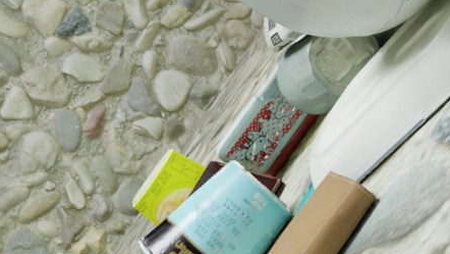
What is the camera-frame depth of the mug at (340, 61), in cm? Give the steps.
Edges: (398, 26), (323, 114)
Real size across the view ~ 12.0 cm
Apparent size = sqrt((398 - 323)**2 + (114 - 26)**2) = 116 px
Focal length ~ 930 px
Distance = focal length * real size / apparent size = 930 * 12.0 / 116 = 96.2 cm
